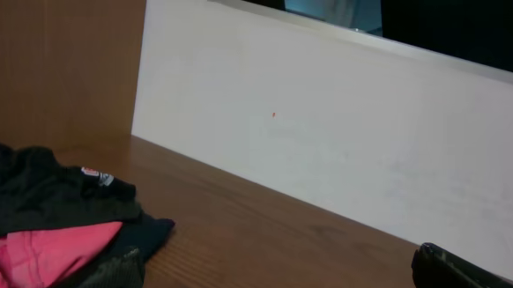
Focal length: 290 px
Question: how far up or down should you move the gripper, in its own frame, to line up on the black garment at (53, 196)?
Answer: Move 14.2 centimeters down.

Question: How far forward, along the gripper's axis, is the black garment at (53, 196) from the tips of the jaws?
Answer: The black garment at (53, 196): 24.9 centimeters.

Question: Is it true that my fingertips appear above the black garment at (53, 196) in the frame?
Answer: No.

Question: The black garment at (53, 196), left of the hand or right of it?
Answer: The black garment at (53, 196)? left.

